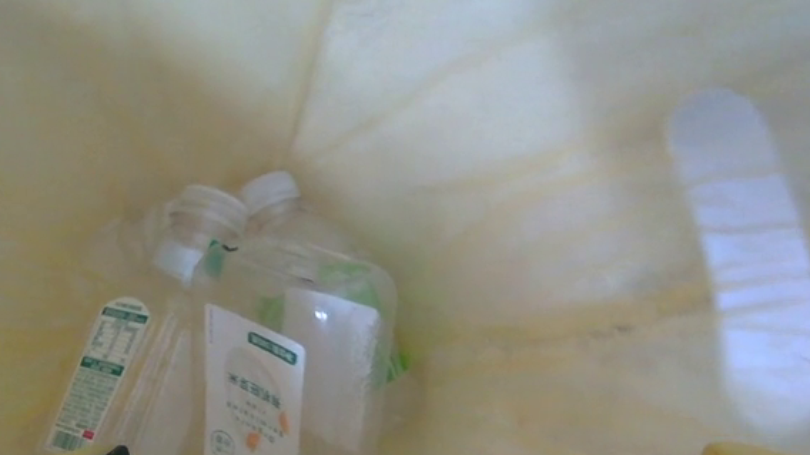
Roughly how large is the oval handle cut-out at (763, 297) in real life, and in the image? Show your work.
True span ≈ 8.5 cm
Opposite edges: (713, 90), (795, 428)
Apparent span = √((795 − 713)² + (428 − 90)²) = 348 px
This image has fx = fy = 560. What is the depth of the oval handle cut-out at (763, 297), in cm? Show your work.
Depth = focal length × true span / apparent span = 560 × 8.5 / 348 = 13.7 cm
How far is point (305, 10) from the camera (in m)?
0.186
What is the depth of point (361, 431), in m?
0.282
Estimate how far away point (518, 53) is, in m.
0.170
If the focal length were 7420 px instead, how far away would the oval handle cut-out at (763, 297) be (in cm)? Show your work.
Depth = focal length × true span / apparent span = 7420 × 8.5 / 348 = 181.2 cm
